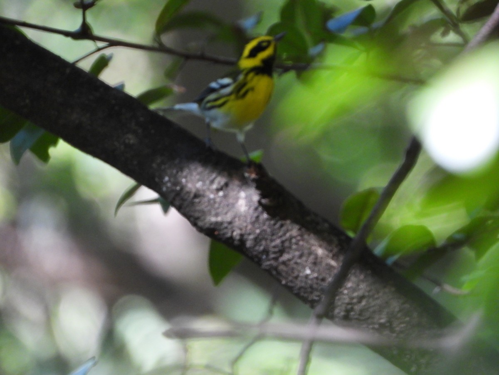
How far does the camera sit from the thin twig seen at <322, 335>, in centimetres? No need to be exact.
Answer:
I'd estimate 50 cm.
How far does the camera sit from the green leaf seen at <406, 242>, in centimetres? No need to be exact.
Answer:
I'd estimate 64 cm.
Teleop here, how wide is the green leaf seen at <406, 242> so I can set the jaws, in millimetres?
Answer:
Around 23 mm, I'd say.
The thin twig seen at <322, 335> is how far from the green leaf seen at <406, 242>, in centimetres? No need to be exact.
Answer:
17 cm or so.
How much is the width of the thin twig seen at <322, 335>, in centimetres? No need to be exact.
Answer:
About 1 cm, judging by the image.
